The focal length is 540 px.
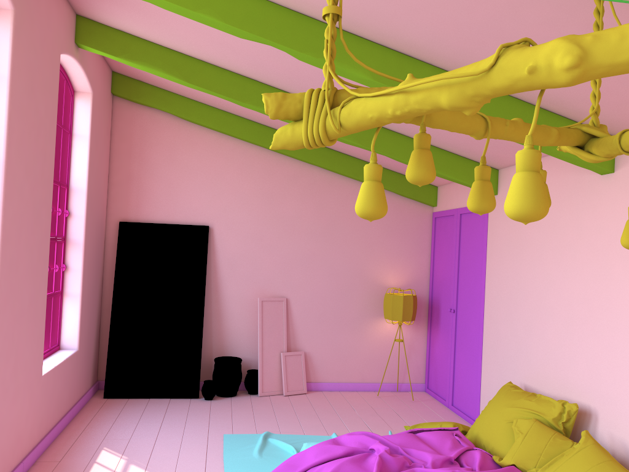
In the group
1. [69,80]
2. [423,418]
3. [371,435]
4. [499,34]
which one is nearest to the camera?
[499,34]

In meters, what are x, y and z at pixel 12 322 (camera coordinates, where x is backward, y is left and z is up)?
(-4.09, 2.27, -0.60)

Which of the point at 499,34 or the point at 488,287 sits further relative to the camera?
the point at 488,287

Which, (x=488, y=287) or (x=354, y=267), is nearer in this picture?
(x=488, y=287)

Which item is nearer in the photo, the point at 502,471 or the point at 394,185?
the point at 502,471

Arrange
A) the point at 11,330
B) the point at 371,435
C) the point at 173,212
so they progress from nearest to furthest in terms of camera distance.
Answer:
the point at 11,330 < the point at 371,435 < the point at 173,212

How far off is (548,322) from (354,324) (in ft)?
10.3

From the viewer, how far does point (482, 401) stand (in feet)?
20.1

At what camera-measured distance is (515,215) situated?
1285 millimetres

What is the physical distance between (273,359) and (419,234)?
2704 mm

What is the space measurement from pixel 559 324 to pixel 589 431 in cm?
91

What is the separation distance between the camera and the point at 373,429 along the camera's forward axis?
6.00 m

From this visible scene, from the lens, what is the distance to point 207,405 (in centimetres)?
659

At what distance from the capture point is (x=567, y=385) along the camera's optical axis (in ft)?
15.3

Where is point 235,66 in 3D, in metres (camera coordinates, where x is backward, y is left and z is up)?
(-5.38, 0.78, 1.73)

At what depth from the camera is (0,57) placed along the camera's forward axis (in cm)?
381

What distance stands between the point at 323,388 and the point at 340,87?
14.0ft

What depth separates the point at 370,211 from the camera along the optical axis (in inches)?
64.8

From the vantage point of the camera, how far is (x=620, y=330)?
13.4 feet

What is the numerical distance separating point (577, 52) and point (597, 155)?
125cm

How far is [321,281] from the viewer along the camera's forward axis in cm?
759

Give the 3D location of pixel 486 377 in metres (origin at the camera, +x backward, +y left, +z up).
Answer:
(-6.06, -1.92, -1.50)

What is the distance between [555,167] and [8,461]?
5.18 meters
